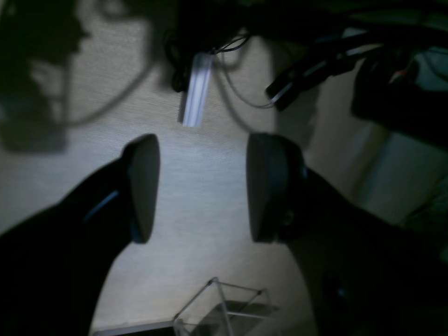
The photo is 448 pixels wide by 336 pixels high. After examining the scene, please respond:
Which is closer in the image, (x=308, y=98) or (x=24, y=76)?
(x=24, y=76)

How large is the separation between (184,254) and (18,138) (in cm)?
20.3

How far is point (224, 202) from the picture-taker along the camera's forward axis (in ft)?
0.902

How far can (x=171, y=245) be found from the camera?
0.283 meters

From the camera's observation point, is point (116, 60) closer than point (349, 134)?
Yes

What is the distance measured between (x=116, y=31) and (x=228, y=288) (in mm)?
339

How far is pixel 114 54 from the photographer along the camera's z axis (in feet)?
0.556

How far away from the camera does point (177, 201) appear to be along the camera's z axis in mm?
254

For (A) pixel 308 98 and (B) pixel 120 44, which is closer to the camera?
(B) pixel 120 44

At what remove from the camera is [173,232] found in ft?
0.899

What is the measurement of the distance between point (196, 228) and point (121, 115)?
14.9cm

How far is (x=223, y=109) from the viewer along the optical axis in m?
0.218

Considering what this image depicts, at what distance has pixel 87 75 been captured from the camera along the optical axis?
6.69 inches

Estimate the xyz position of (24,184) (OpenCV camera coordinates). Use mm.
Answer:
(-160, 13, 193)

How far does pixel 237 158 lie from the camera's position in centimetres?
25.0

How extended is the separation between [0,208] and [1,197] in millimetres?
12

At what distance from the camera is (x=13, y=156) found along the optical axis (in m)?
0.179

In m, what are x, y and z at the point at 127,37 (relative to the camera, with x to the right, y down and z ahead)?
(-0.065, -0.087, 0.167)

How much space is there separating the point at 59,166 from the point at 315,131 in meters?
0.236

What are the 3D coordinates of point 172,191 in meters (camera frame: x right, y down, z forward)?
(-0.051, 0.023, 0.246)

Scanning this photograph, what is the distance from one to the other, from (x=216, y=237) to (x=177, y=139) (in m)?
0.138
